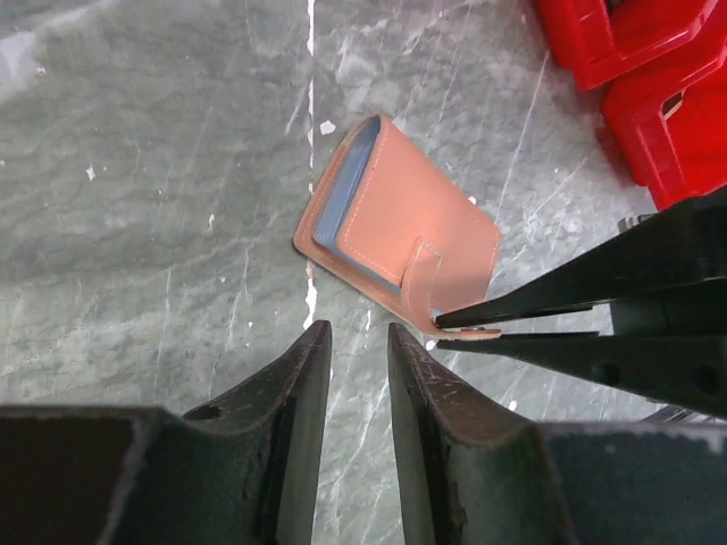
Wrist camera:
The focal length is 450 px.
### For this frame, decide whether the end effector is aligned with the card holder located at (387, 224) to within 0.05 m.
yes

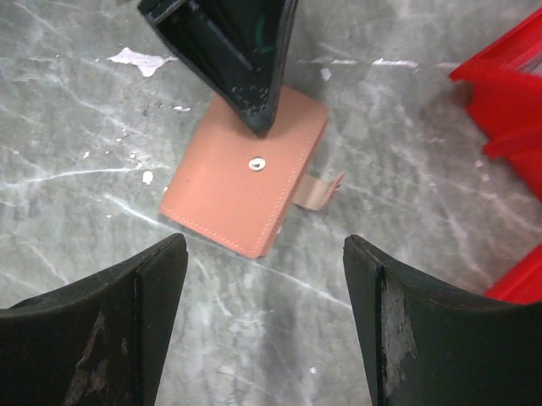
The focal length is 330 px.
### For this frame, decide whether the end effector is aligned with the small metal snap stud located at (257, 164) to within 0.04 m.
yes

